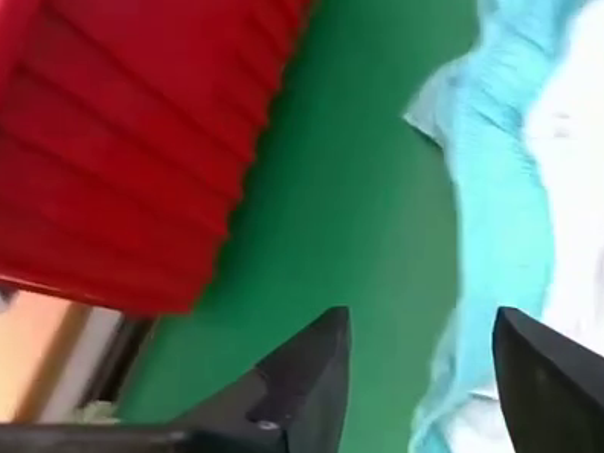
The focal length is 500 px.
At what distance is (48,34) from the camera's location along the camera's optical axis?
0.796 feet

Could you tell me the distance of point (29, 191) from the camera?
0.822 ft

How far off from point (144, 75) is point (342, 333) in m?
0.250

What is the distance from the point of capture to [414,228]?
1.155ft

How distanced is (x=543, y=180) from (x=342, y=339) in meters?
0.272

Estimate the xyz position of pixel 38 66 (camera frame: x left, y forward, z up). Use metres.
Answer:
(0.118, 0.241, 0.072)

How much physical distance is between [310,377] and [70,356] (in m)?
0.441

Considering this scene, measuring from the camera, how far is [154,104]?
12.14 inches

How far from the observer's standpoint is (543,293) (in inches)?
11.18

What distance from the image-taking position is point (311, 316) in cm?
36.7

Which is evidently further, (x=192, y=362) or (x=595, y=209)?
(x=192, y=362)

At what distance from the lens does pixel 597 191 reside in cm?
29.2

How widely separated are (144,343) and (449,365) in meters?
0.261

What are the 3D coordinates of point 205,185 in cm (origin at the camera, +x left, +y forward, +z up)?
(6.7, 36.2, 2.9)

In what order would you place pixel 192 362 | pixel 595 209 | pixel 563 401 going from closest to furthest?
pixel 563 401 → pixel 595 209 → pixel 192 362

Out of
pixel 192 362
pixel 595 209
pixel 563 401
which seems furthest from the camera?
pixel 192 362

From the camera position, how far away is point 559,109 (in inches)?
12.58

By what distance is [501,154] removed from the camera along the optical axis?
323 mm

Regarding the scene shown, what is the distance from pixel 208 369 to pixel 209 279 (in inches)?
2.88

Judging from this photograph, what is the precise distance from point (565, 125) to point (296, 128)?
216 millimetres

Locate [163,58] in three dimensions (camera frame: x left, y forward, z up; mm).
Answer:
(81, 308, 99)

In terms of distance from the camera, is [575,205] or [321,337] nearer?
[321,337]

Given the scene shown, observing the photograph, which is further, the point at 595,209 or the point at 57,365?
the point at 57,365
